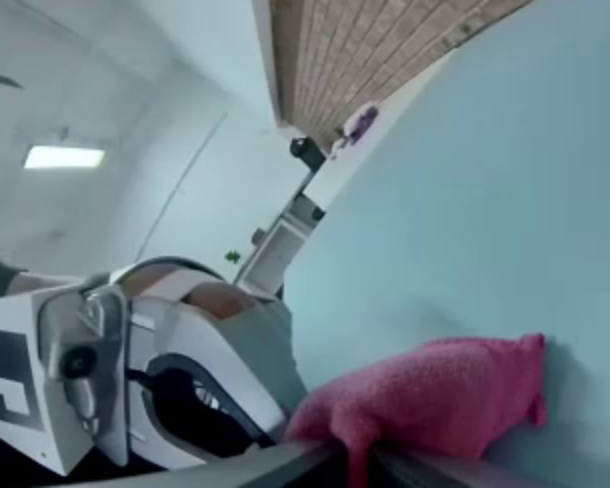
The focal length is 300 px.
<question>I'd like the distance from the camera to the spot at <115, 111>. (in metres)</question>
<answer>3.451 m</answer>
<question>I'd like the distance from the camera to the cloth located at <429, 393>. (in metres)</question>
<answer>0.091 m</answer>
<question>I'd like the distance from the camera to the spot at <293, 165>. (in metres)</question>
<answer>3.781 m</answer>
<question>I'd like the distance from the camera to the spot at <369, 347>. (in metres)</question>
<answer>0.248 m</answer>
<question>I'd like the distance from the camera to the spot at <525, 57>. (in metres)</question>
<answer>0.312 m</answer>
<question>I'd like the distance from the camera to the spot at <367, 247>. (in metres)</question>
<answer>0.403 m</answer>
